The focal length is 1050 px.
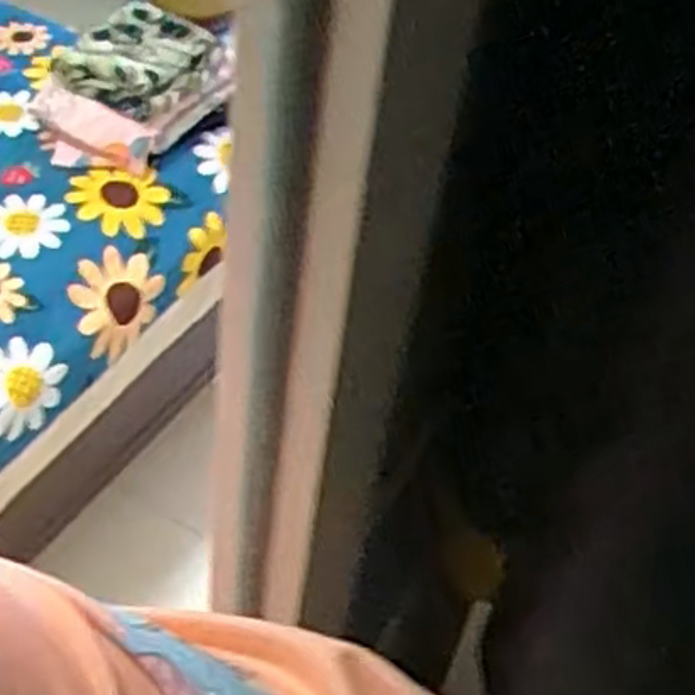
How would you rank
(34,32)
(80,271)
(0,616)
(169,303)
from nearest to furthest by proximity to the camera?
1. (0,616)
2. (80,271)
3. (169,303)
4. (34,32)

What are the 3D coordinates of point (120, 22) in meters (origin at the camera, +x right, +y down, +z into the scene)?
(-0.373, -0.535, 1.696)

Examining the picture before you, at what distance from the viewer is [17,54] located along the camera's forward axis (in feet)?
6.260

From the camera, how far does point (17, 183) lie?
5.275 ft

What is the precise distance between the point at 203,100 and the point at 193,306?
0.333m

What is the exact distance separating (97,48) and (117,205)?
0.887 ft

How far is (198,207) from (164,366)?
266mm

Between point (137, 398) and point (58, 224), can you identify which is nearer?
point (58, 224)

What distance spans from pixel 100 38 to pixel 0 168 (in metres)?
0.270

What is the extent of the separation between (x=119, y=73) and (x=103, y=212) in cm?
22.7

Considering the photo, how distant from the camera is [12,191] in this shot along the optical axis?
62.79 inches

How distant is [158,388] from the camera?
169.6 cm

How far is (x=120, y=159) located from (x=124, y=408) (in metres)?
0.411

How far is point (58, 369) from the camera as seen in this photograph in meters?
1.395

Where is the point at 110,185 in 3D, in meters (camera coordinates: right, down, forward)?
(-0.370, -0.254, 1.610)

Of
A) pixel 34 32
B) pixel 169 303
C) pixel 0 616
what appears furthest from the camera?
pixel 34 32

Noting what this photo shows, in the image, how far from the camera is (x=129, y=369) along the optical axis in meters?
1.705

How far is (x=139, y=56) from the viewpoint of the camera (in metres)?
1.665

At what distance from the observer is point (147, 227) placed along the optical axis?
1.619 metres

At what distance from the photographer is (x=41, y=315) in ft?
4.655

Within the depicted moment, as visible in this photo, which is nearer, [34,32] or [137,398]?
[137,398]

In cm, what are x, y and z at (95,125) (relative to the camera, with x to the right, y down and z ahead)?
(-39.8, -35.0, 162.5)
